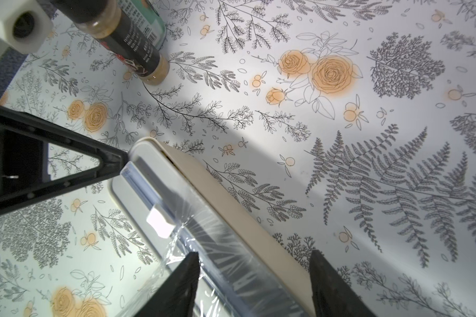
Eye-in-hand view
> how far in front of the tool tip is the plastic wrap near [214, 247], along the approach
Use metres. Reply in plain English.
The forward offset of the plastic wrap near [214, 247] from the gripper's fingertips along the tool axis is 0.008 metres.
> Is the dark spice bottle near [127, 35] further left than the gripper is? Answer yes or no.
yes
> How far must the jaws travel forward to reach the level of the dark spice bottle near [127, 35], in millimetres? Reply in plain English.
Along where the gripper points, the separation between its tips and the dark spice bottle near [127, 35] is 136 millimetres.
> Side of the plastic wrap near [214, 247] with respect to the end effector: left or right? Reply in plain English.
Relative to the gripper, the plastic wrap near [214, 247] is on the left.
